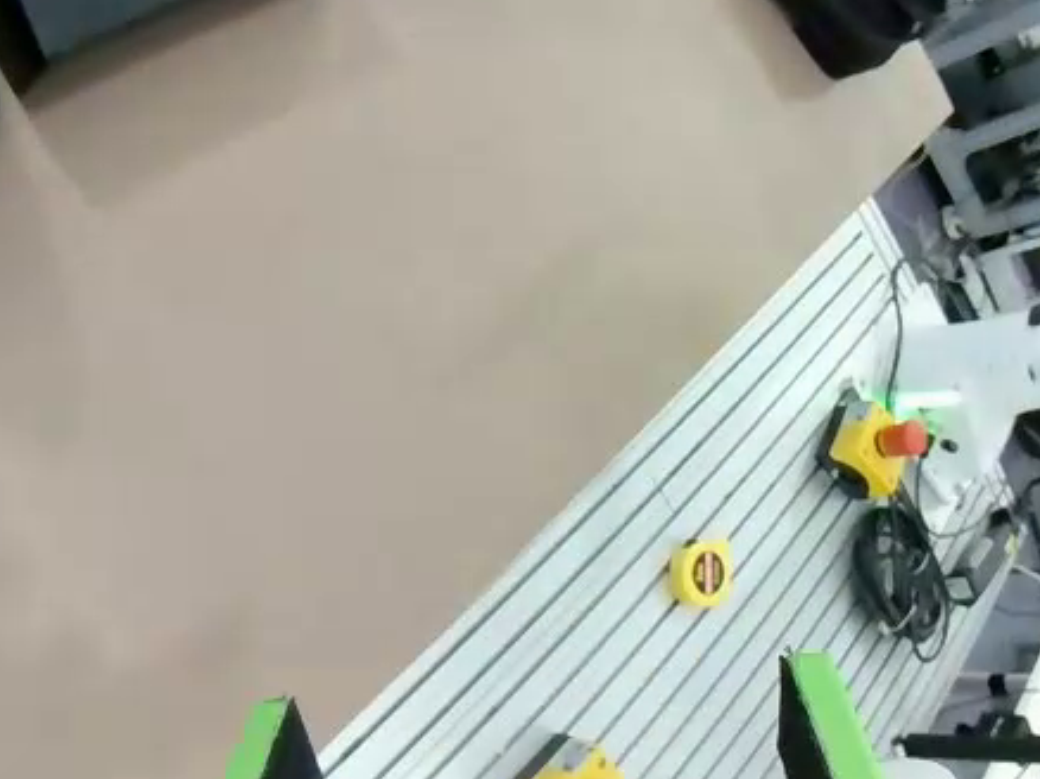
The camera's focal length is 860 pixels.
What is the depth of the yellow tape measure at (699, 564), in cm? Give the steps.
Real span ~ 5.8 cm
Opposite edges: (699, 540), (699, 606)
Apparent span = 606 - 540 = 66 px
Depth = focal length * real span / apparent span = 860 * 5.8 / 66 = 75.6 cm
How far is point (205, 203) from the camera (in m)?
0.425
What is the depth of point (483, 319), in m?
0.514
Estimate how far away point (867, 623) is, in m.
0.902
